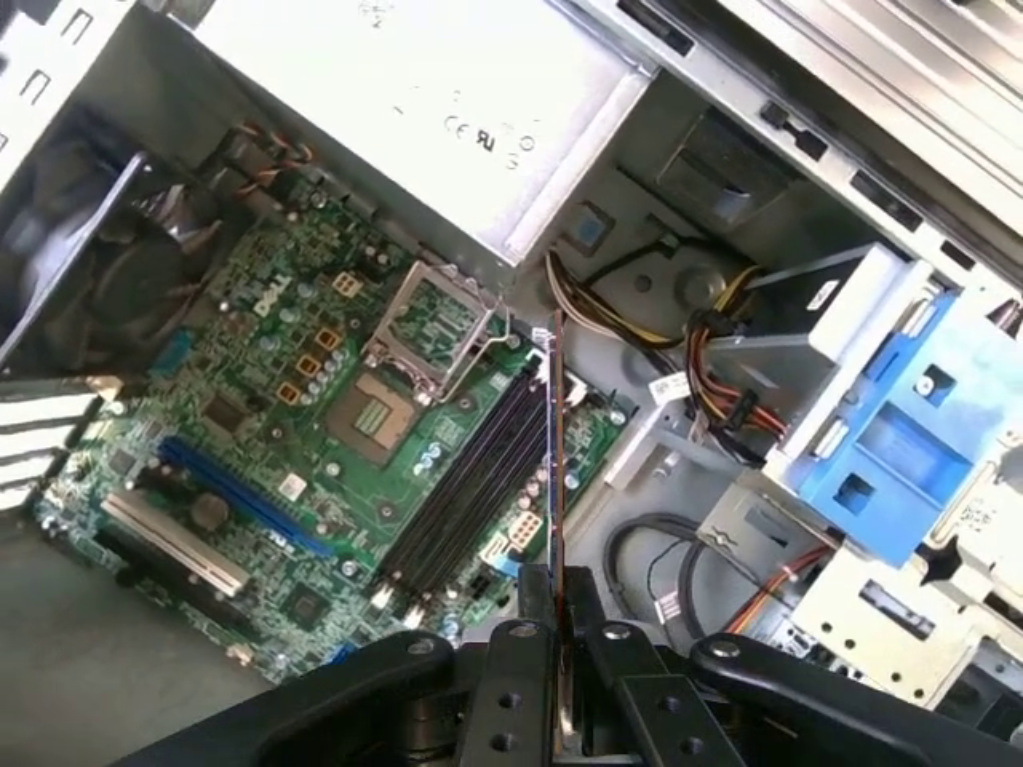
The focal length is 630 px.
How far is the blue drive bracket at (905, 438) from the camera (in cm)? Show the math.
True size ~ 8.0 cm
Endpoints: (839, 526), (992, 324)
Size in the image = sqrt((992 - 839)**2 + (526 - 324)**2) = 253 px
Distance from the camera = focal length * true size / size in the image = 630 * 8.0 / 253 = 19.9 cm
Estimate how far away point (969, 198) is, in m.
0.192
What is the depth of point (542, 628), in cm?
11.9
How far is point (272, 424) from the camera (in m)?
0.349
